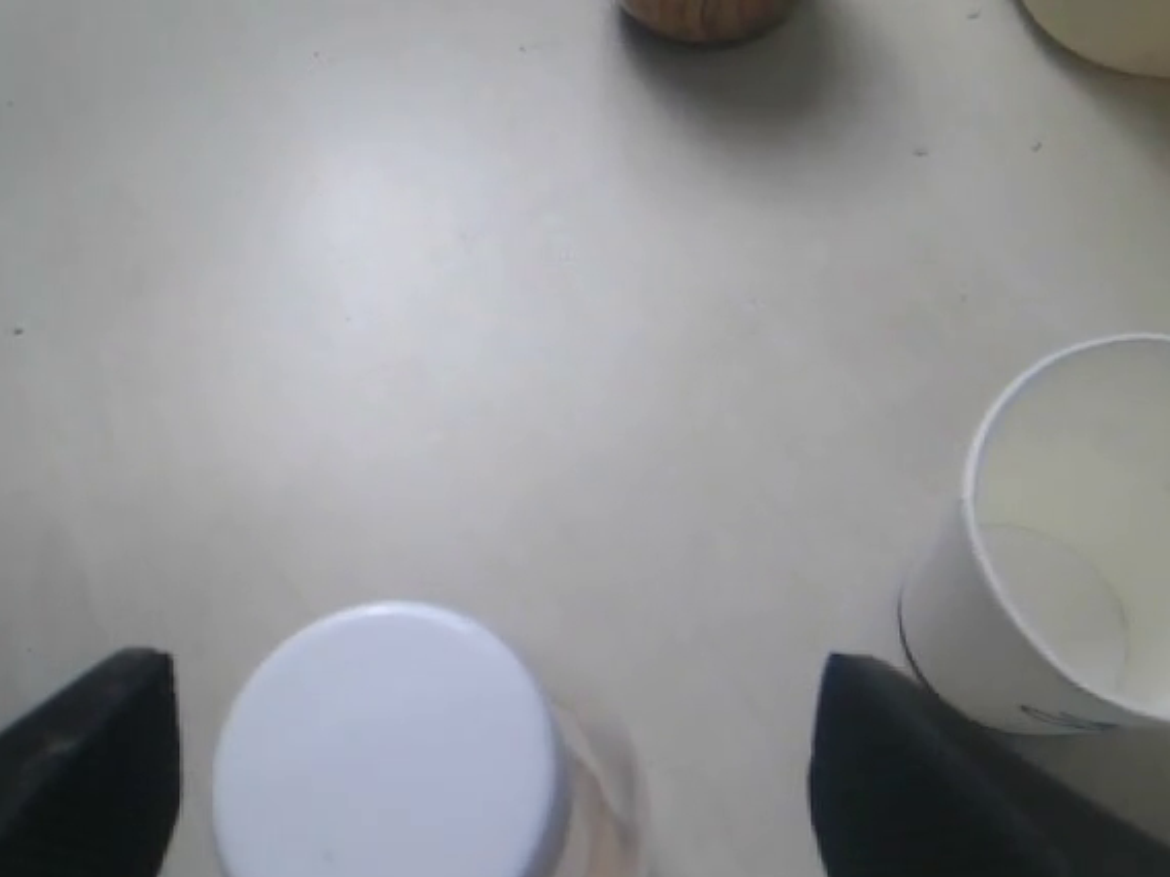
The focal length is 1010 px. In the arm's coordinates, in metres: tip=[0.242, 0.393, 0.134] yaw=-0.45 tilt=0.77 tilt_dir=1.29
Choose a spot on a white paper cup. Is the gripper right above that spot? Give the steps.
White paper cup: pixel (1063, 543)
Spot straight below the gripper: (502, 721)
Gap right in the picture ≈ 0.124 m
Gap up in the picture ≈ 0.064 m
Picture right, in the arm's axes = (cos(yaw), sin(yaw)) = (cos(-0.45), sin(-0.45)) = (0.900, -0.435)
Picture up, in the arm's axes = (-sin(yaw), cos(yaw)) = (0.435, 0.900)
Move = gap right × picture right + gap up × picture up = 0.124 × (0.900, -0.435) + 0.064 × (0.435, 0.900) = (0.139, 0.004) m
Target = tip + move = (0.242, 0.393) + (0.139, 0.004) = (0.381, 0.397) m
Length of the move = √(0.139² + 0.004²) = 0.139 m
Lined up (within 0.02 m)? 0.139 ≥ 0.02, so no
